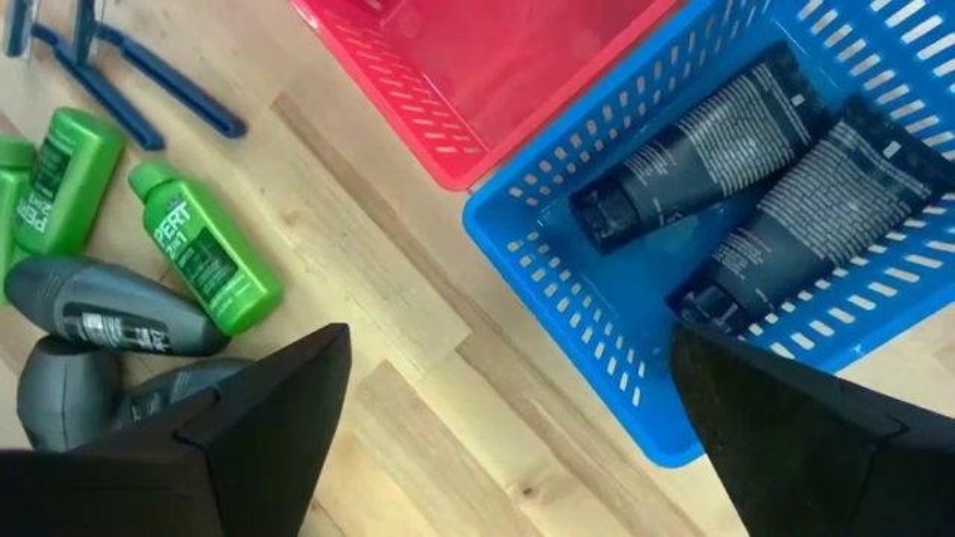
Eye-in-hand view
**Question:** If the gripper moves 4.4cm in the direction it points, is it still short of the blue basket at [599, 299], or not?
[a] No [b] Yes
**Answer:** b

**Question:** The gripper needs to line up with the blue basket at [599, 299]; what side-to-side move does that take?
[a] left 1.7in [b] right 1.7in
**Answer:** b

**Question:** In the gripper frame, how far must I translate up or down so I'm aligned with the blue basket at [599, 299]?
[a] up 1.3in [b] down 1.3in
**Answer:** b

